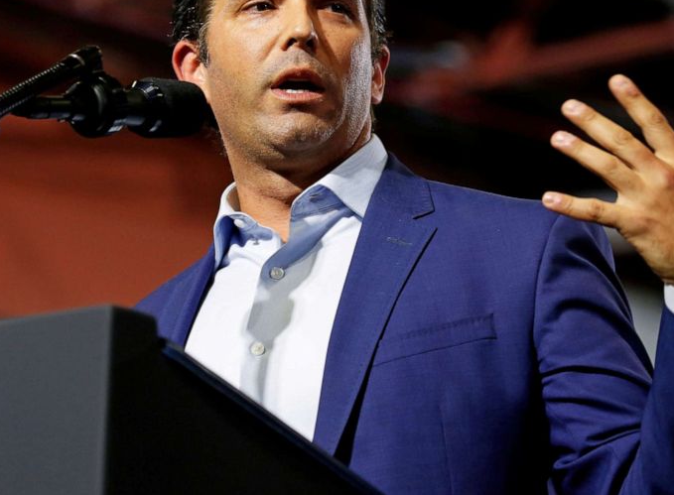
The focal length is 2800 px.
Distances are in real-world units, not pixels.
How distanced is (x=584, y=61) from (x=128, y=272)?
2159 mm

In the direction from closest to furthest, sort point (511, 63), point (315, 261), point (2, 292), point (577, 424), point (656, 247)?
point (656, 247) → point (577, 424) → point (315, 261) → point (2, 292) → point (511, 63)

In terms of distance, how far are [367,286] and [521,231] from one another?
0.17m

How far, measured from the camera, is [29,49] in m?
10.5

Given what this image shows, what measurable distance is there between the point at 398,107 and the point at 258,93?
9.46 meters

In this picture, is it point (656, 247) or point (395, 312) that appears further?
point (395, 312)

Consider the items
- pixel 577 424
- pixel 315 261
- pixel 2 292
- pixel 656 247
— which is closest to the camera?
pixel 656 247

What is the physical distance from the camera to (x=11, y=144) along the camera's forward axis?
10208mm

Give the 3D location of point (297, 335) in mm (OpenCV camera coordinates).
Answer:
(-40, 89, 2820)

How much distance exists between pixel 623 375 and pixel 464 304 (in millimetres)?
230

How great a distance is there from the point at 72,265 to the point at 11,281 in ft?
1.69

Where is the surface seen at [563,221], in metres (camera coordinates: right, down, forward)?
(0.22, -0.03, 2.74)

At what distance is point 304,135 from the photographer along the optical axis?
308 cm

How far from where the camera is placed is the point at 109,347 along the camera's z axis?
1577 millimetres

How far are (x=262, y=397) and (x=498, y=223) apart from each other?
0.29 metres

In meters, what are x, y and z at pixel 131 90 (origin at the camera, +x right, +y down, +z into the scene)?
(-0.20, -0.15, 2.69)

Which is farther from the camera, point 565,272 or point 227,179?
point 227,179

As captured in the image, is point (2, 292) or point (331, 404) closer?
point (331, 404)

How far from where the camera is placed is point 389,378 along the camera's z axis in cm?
252

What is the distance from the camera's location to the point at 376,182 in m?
3.16

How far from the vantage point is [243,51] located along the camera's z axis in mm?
3154

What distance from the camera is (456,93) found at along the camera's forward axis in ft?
40.3

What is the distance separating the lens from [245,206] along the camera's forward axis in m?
3.39
